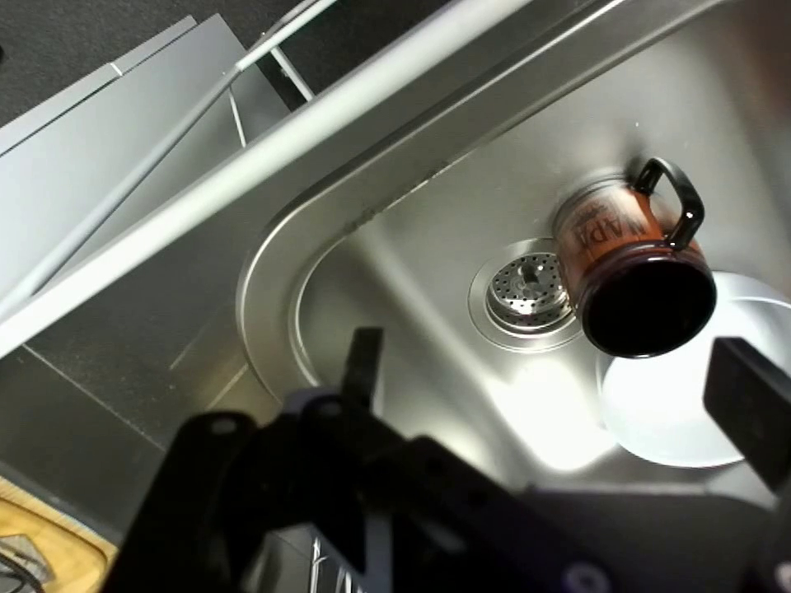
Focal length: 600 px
the on-screen vertical direction for getting the drain strainer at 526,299 to the white bowl at 662,427 is down
If the robot picked up the drain strainer, it would carry it to the short dark handle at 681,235 by moving it to the right in the frame.
In this photo, the way the drain strainer must go, left or right, to reach the white bowl at 662,427 is right.
The way the brown mug must go, vertically in the frame, to land at the white bowl at 662,427 is down.
Along the image's vertical axis, the white bowl at 662,427 is displaced from the short dark handle in this direction: down.
With the camera unmoved, the horizontal direction the brown mug must move in to be centred is left.
